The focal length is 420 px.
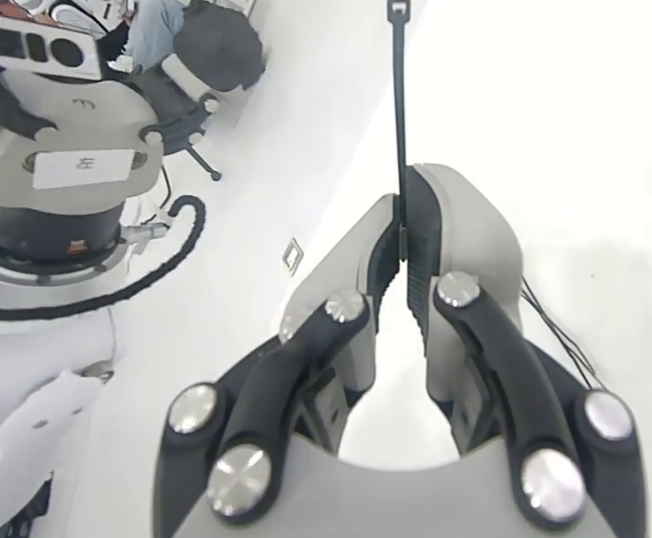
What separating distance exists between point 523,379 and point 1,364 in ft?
0.91

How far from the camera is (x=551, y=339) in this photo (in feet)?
0.87

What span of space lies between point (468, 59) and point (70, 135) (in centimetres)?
29.9

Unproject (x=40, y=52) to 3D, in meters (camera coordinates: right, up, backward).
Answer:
(-0.166, 0.132, -0.258)

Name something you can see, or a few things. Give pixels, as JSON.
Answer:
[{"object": "black zip tie", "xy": [402, 105]}]

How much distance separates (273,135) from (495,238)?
81.65 inches

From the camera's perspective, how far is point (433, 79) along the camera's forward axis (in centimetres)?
35.8

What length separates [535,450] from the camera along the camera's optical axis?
6.1 cm

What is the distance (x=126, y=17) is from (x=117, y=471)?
8.850 feet

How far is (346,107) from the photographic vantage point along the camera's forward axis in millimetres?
1600

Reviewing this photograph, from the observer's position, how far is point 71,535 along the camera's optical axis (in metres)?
3.55

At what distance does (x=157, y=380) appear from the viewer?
2.79 metres

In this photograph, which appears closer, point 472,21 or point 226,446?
point 226,446

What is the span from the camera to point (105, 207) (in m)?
0.23

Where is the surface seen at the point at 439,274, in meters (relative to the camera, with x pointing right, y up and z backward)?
(0.028, -0.001, -0.097)

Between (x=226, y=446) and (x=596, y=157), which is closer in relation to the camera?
(x=226, y=446)

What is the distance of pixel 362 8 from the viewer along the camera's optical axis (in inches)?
61.11

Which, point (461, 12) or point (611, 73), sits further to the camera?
point (461, 12)
